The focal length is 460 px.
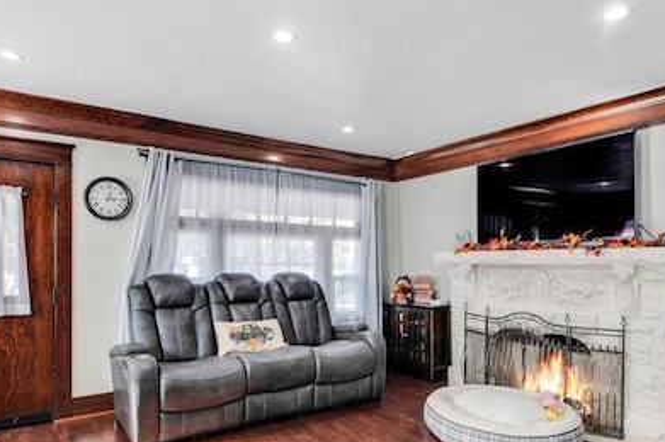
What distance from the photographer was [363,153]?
5.35 metres

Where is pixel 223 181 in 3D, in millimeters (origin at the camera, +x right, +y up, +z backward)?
(-1048, 367, -4493)

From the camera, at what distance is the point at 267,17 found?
95.9 inches

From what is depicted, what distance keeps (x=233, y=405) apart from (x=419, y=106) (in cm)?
270

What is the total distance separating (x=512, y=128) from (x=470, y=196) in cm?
81

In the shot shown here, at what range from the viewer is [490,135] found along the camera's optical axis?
4487 millimetres

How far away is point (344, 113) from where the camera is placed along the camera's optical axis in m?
3.92

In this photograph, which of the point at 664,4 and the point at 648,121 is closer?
the point at 664,4

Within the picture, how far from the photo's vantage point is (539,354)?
3803 millimetres

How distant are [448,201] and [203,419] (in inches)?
131

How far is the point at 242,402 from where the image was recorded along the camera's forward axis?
3307 mm

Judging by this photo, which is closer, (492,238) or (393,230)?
(492,238)

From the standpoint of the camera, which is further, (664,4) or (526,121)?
(526,121)

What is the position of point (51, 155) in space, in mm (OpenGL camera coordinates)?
(-2223, 503, -3717)

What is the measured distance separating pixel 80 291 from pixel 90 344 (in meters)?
0.45

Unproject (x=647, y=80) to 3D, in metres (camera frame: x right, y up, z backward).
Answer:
(2.11, 0.93, -3.21)

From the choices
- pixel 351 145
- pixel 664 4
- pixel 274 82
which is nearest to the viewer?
pixel 664 4

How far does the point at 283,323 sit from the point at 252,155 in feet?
5.56

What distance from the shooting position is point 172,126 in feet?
13.7

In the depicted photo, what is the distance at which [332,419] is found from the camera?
141 inches

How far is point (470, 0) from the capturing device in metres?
2.28

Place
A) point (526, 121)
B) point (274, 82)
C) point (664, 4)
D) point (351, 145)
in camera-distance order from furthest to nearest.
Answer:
point (351, 145) → point (526, 121) → point (274, 82) → point (664, 4)

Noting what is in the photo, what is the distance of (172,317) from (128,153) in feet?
4.85
